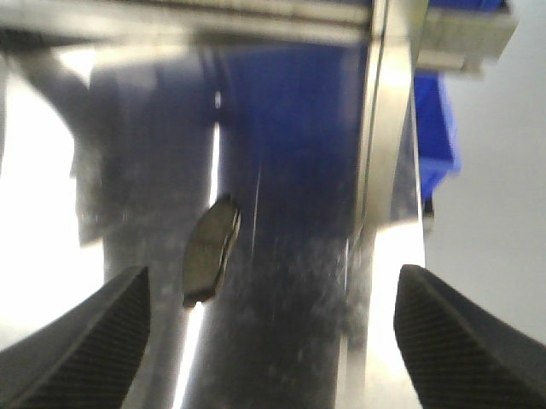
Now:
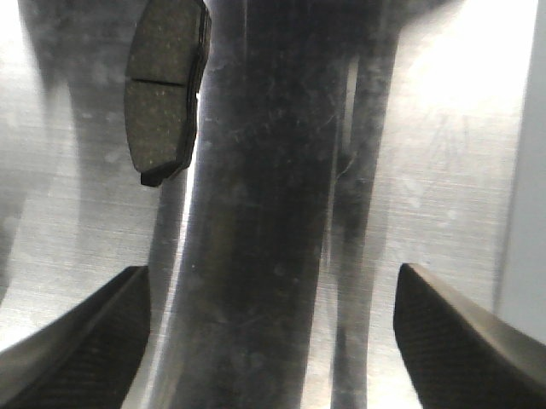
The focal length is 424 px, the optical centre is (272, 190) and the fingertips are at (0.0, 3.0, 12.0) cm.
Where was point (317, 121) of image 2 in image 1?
[302, 271]
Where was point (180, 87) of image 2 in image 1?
[220, 246]
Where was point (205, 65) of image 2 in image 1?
[234, 238]
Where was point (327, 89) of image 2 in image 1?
[308, 254]
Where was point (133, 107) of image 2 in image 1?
[189, 255]
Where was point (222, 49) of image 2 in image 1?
[244, 232]
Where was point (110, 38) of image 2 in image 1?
[181, 225]
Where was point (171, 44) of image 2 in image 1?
[218, 225]
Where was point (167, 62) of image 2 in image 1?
[214, 234]
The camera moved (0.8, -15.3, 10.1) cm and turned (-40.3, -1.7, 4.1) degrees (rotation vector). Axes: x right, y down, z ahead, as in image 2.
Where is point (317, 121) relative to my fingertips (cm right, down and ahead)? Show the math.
Match in image 1: (302, 271)
Lens distortion: small
With the camera's turn undone = (302, 271) rotated by (40.3, 1.7, -4.1) degrees = (314, -53)
Disparity in y = -53 - 121 = -174 px
Pixels from centre = -53 - 190 = -243 px
Depth = (focal length * move down - pixels from centre * move ahead) / disparity = (424 * (-15.3) - (-243) * 10.1) / (-174) = (-6487.2 - (-2454.3)) / (-174) = -4032.9 / (-174) = 23.2 cm
Right of the camera = (x - centre x) * depth / focal length = (317 - 272) * 23.2 / 424 = 2.5 cm
Down from the camera = (y - centre y) * depth / focal length = (121 - 190) * 23.2 / 424 = -3.8 cm
From the fingertips = (right, down, depth) - fingertips = (2.5, -3.8, 23.2) - (0.0, 3.0, 12.0) = (2.5, -6.8, 11.2) cm
Between the fingers? no
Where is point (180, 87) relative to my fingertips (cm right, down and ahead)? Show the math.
Match in image 1: (220, 246)
Lens distortion: small
With the camera's turn undone = (220, 246) rotated by (40.3, 1.7, -4.1) degrees = (218, -78)
Disparity in y = -78 - 87 = -165 px
Pixels from centre = -78 - 190 = -268 px
Depth = (focal length * move down - pixels from centre * move ahead) / disparity = (424 * (-15.3) - (-268) * 10.1) / (-165) = (-6487.2 - (-2706.8)) / (-165) = -3780.4 / (-165) = 22.9 cm
Right of the camera = (x - centre x) * depth / focal length = (180 - 272) * 22.9 / 424 = -5.0 cm
Down from the camera = (y - centre y) * depth / focal length = (87 - 190) * 22.9 / 424 = -5.6 cm
From the fingertips = (right, down, depth) - fingertips = (-5.0, -5.6, 22.9) - (0.0, 3.0, 12.0) = (-5.0, -8.6, 10.9) cm
Between the fingers? no
